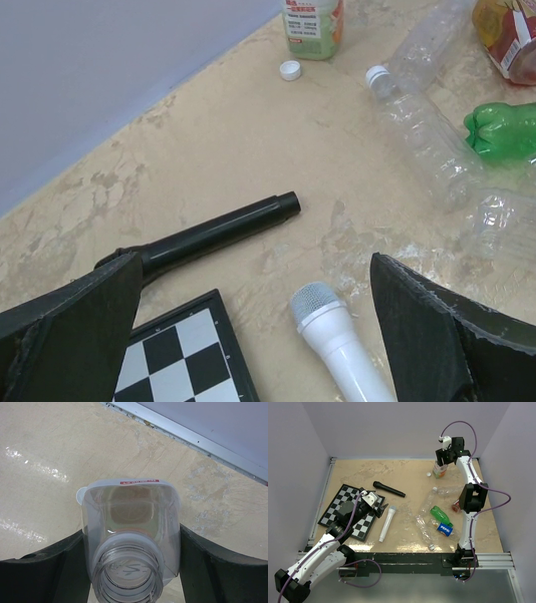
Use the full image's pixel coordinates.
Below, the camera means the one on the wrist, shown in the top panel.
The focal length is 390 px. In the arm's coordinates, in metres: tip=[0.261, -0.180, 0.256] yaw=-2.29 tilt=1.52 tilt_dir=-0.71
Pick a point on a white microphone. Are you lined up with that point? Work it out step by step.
White microphone: pixel (346, 355)
Going straight down, the gripper lands at: (330, 397)
Gap right in the picture ≈ 0.018 m
Gap up in the picture ≈ 0.024 m
Picture right, in the arm's axes = (cos(yaw), sin(yaw)) = (cos(-2.29), sin(-2.29)) = (-0.659, -0.752)
Picture up, in the arm's axes = (-sin(yaw), cos(yaw)) = (0.752, -0.659)
Move = gap right × picture right + gap up × picture up = 0.018 × (-0.659, -0.752) + 0.024 × (0.752, -0.659) = (0.006, -0.029) m
Goal = tip + move = (0.261, -0.180) + (0.006, -0.029) = (0.267, -0.209) m
Distance to move = √(0.006² + (-0.029)²) = 0.030 m
Lined up (within 0.02 m)? 0.030 ≥ 0.02, so no
